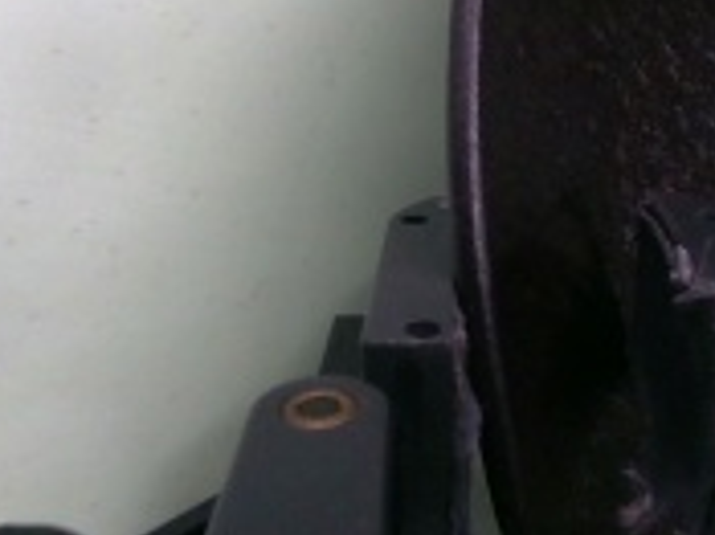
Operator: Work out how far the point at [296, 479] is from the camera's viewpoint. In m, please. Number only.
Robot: 0.064
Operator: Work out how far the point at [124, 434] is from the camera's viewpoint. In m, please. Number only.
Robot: 0.127
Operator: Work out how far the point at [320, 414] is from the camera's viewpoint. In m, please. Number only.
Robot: 0.074
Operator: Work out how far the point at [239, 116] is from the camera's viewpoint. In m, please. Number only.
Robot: 0.140
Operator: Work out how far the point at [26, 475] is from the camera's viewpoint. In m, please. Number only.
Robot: 0.120
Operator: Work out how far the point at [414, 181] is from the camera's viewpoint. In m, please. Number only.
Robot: 0.156
